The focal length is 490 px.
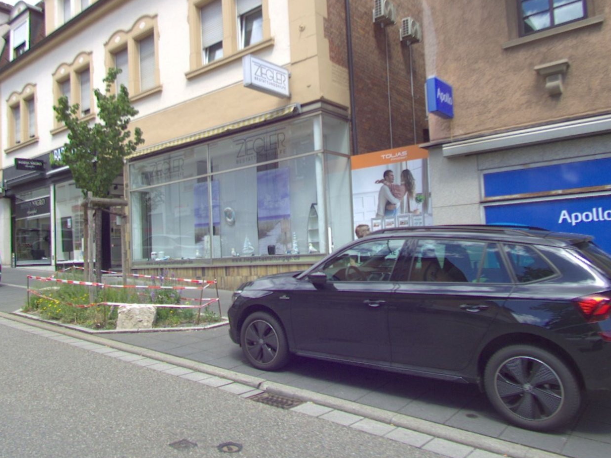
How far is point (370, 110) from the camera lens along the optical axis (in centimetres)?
1213

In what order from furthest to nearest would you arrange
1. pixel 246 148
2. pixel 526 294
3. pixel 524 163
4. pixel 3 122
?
pixel 3 122 > pixel 246 148 > pixel 524 163 > pixel 526 294

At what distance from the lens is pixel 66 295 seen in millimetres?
8049

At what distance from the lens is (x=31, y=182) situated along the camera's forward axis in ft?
59.2

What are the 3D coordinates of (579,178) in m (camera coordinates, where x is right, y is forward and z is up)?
(3.96, 7.68, 0.72)

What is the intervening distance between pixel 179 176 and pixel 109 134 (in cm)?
509

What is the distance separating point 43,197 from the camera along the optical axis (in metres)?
18.9

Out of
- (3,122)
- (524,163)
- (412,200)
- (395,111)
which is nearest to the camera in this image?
(524,163)

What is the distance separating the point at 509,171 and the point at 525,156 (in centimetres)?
31

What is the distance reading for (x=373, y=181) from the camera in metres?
10.8

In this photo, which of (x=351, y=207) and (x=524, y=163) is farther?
(x=351, y=207)

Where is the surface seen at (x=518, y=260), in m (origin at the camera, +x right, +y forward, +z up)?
(1.68, 4.17, -0.24)

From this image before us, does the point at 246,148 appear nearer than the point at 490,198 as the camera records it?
No

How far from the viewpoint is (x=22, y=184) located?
1833cm

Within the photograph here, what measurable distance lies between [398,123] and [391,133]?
1.96 ft

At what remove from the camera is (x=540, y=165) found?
26.0 ft

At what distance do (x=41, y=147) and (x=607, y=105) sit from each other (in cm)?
1747

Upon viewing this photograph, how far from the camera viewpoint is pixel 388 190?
1064 centimetres

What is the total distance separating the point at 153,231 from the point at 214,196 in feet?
9.69

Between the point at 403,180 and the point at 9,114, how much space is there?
17.4m

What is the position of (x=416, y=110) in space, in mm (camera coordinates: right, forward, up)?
(3115, 14433, 3298)

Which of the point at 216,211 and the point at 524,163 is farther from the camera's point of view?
the point at 216,211

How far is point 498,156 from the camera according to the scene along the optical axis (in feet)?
27.2
